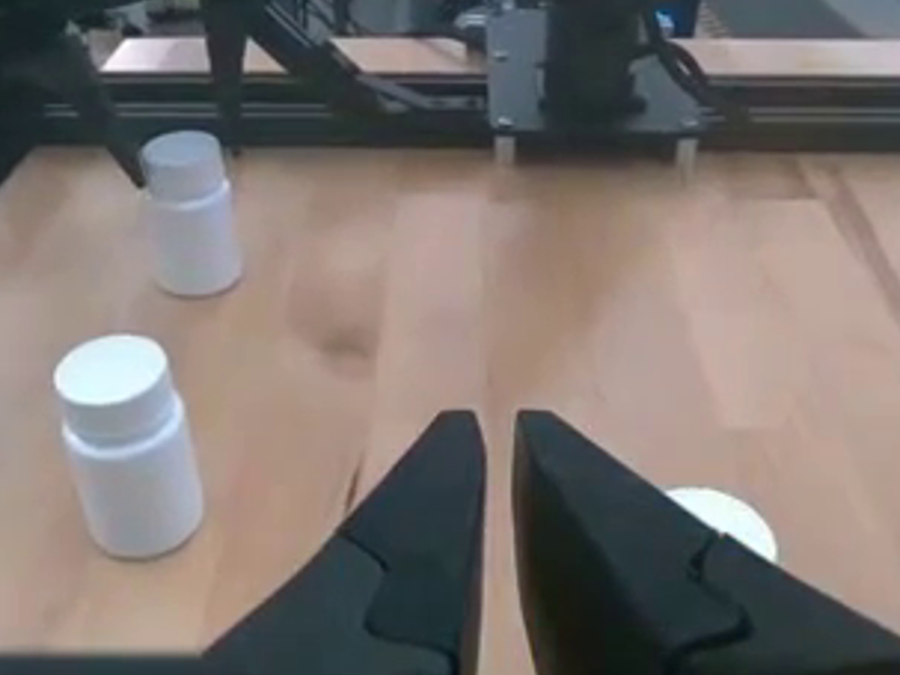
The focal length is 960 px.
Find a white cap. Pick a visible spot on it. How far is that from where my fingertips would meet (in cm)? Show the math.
Where the fingertips would meet: at (508, 470), depth ≈ 10.9 cm
White cap: at (114, 391), depth ≈ 30.0 cm
Ahead = object depth - fingertip depth = 30.0 - 10.9 = 19.1 cm
Right of the fingertips ≈ -10.5 cm
Down from the fingertips ≈ 0.8 cm
Distance = sqrt(ahead^2 + right^2 + down^2) = sqrt(19.1^2 + (-10.5)^2 + 0.8^2) = 21.8 cm
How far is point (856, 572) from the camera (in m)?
0.324
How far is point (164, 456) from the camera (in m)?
0.316
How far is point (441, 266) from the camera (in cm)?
48.8
